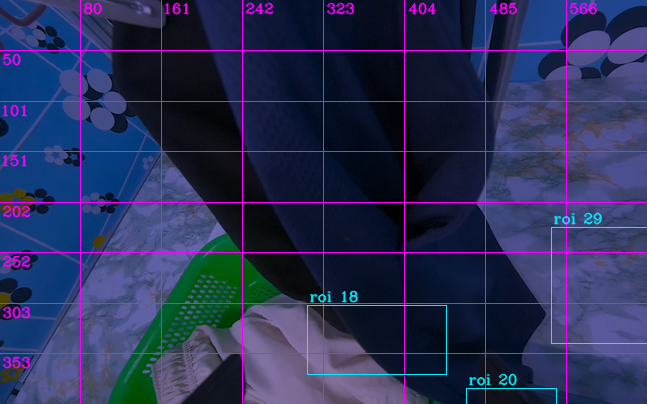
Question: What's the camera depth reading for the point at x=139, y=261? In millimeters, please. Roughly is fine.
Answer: 594 mm

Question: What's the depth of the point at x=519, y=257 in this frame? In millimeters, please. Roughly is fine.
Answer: 361 mm

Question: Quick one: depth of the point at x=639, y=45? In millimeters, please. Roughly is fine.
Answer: 385 mm

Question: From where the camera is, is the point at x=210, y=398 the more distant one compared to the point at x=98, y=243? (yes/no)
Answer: No

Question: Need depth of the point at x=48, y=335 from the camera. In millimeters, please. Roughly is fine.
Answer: 632 mm

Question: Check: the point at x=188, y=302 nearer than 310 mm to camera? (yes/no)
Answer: No

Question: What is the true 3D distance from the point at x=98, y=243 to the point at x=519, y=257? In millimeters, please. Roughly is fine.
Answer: 870 mm

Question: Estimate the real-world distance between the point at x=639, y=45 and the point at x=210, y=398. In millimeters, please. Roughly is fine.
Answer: 659 mm

